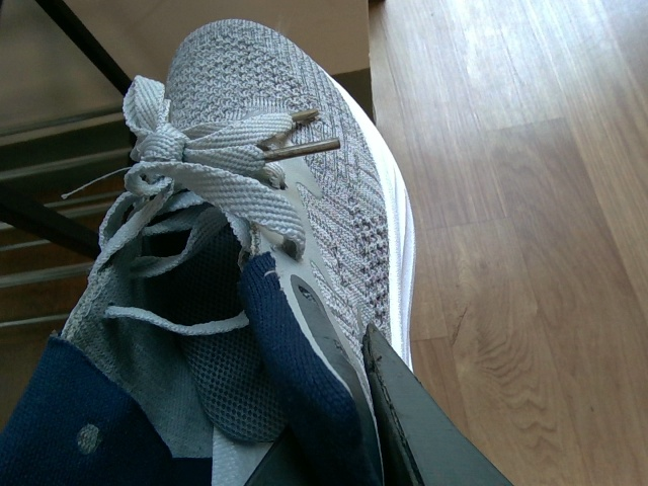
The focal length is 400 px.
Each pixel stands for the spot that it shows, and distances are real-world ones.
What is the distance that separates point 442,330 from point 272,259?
436 mm

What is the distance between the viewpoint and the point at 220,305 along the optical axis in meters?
0.116

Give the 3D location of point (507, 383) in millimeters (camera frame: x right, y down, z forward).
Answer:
(205, 151, 448)

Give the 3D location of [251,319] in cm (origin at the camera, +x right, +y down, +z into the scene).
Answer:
(-1.3, 1.3, 7.5)

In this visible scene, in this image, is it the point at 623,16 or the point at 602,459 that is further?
the point at 623,16

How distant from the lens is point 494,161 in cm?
53.2

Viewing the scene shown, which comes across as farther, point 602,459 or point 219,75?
point 602,459

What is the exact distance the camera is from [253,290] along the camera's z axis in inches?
2.97

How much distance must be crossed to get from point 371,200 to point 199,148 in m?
0.058

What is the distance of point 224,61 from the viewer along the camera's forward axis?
153 millimetres

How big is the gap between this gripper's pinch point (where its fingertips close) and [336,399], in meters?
0.033

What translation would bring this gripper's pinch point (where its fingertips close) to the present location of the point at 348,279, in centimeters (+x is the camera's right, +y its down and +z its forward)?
(-0.1, -1.4, 1.0)

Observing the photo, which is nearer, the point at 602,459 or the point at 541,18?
the point at 602,459

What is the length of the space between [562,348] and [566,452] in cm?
10.6

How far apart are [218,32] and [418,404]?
0.157 meters

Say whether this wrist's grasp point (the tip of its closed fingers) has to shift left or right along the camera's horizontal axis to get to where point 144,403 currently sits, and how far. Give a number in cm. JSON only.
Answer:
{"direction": "left", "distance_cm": 5.4}

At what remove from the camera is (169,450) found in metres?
0.105

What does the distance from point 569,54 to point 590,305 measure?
1.203 ft

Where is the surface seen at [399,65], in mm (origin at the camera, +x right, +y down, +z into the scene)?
(114, -277, 608)

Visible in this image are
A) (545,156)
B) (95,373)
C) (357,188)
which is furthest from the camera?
(545,156)

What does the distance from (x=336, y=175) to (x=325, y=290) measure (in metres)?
0.047

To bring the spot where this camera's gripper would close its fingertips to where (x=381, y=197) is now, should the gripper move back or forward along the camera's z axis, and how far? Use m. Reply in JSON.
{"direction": "forward", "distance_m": 0.037}

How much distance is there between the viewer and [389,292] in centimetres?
12.1

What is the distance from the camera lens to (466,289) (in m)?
0.487

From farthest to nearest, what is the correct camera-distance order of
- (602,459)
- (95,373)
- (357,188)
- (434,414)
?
1. (602,459)
2. (357,188)
3. (95,373)
4. (434,414)

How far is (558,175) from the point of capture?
1.688 feet

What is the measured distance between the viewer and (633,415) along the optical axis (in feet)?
1.382
